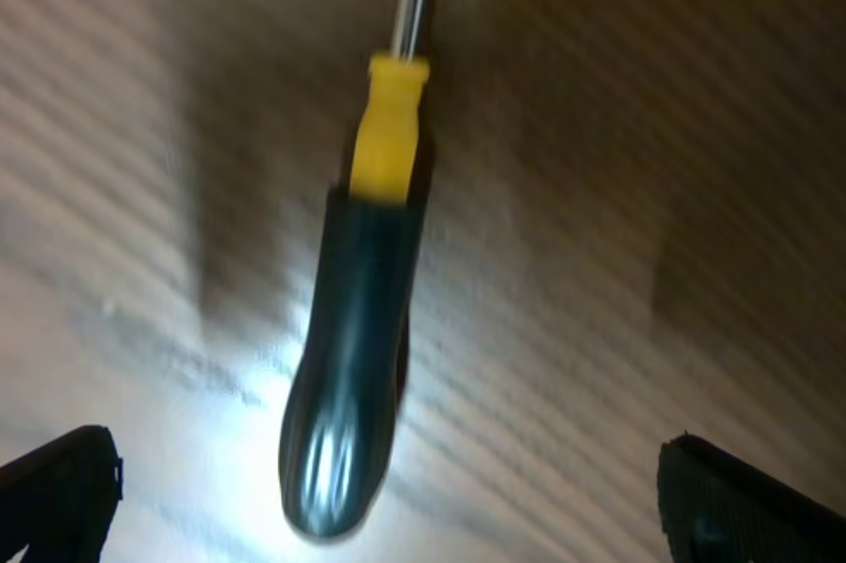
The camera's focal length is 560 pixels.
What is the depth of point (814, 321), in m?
0.116
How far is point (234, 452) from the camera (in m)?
0.133
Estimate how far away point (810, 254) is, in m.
0.111
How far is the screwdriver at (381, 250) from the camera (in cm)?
11.0
